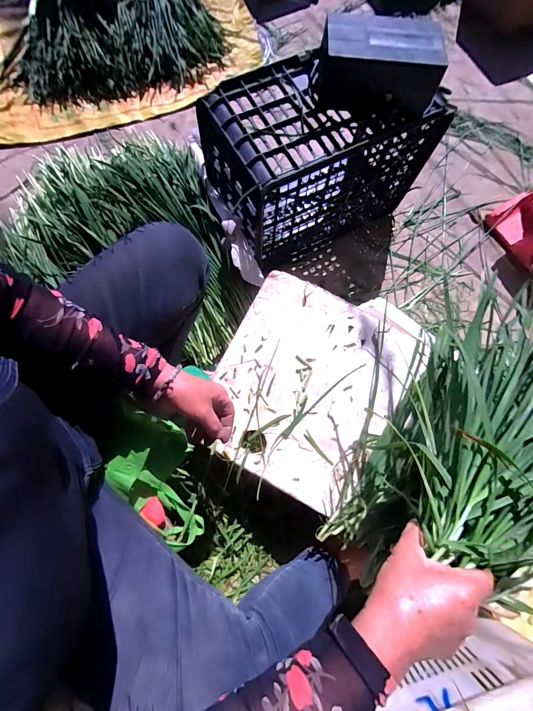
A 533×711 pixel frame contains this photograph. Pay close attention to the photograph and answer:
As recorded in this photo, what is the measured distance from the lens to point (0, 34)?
929 millimetres

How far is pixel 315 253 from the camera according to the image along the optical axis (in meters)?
0.87

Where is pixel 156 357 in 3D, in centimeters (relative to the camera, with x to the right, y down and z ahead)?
(-13.9, 0.2, 38.6)

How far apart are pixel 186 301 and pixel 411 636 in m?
0.43

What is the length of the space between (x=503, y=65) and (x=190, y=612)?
187.8cm

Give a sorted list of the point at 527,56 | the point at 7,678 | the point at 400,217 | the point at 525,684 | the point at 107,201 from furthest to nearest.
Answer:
the point at 527,56 > the point at 400,217 > the point at 107,201 > the point at 525,684 > the point at 7,678

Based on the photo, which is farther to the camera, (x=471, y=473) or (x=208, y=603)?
(x=208, y=603)

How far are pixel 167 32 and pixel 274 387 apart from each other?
1.20 m

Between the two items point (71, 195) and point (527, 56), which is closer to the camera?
point (71, 195)

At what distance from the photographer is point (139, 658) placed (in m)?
0.31

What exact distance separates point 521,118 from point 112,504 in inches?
62.11

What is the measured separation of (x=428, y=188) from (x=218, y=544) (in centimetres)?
114.8

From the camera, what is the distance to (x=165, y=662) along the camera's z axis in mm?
308

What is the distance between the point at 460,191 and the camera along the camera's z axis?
0.93 meters

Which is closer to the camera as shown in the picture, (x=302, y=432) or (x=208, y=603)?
(x=208, y=603)

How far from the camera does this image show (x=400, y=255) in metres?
0.89

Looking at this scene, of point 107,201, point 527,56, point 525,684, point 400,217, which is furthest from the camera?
point 527,56

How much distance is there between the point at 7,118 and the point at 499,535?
4.846 feet

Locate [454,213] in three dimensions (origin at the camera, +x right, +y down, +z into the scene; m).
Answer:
(0.572, -0.431, 0.926)

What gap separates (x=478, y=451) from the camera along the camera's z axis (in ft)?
1.06

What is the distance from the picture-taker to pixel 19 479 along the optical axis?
193 millimetres

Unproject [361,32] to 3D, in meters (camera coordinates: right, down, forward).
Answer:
(0.160, -0.542, 0.511)

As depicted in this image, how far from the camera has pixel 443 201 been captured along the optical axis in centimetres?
93.2
